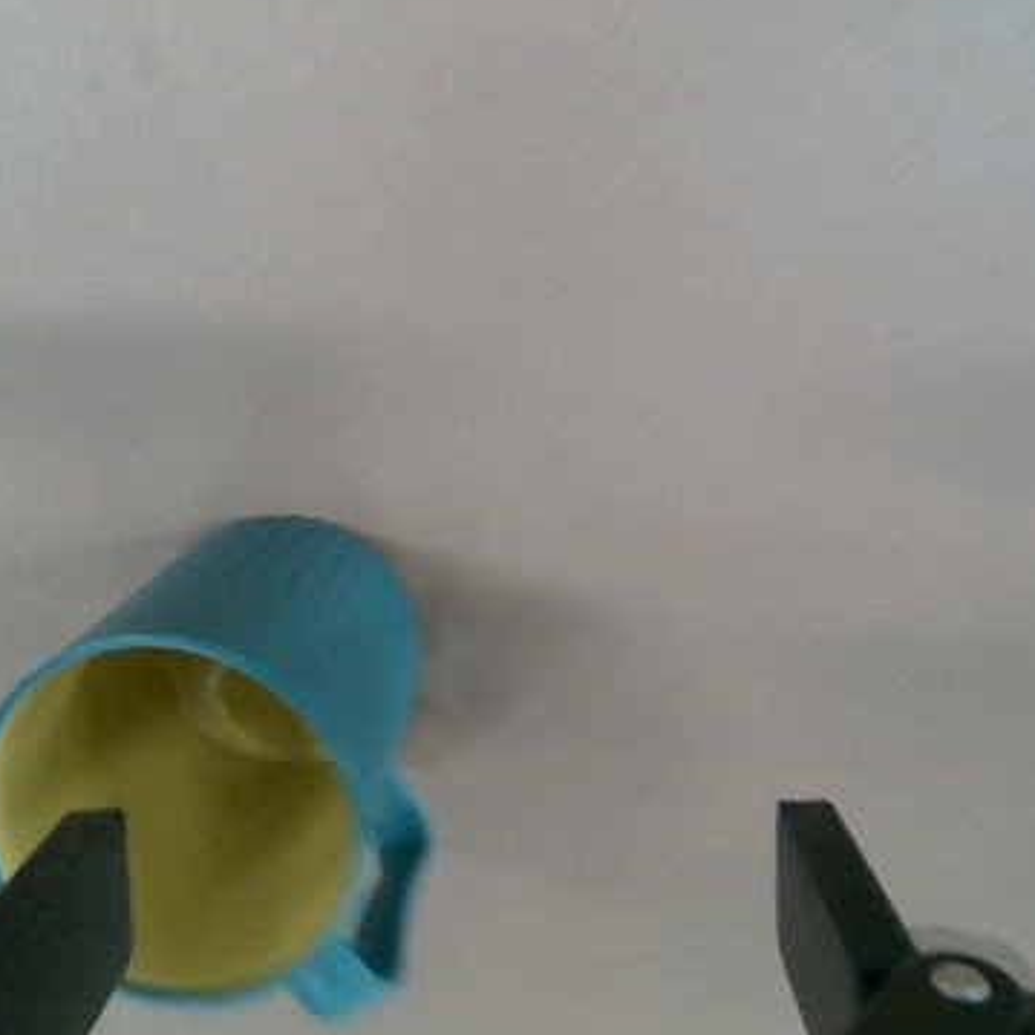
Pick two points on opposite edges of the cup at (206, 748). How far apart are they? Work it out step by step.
Actual size ≈ 11.0 cm
Edge pixels: (176, 997), (235, 522)
Size in pixels = √((235 - 176)² + (997 - 522)²) = 479 px
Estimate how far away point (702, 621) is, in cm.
30.5
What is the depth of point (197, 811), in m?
0.28
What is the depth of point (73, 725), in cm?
26.4
